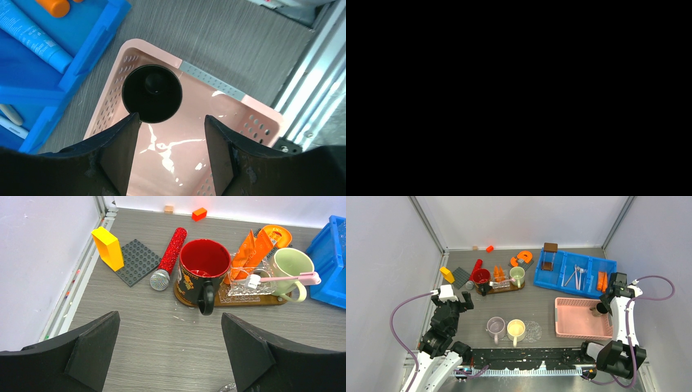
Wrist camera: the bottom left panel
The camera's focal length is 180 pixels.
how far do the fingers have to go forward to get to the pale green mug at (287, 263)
About 10.0 inches.
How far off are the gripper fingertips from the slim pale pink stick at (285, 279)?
About 11.5 inches.
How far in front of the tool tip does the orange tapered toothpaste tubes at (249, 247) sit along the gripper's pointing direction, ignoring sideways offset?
About 8.2 inches.
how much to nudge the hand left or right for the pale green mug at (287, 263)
11.4 inches right.
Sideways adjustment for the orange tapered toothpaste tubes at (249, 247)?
6.0 inches right.
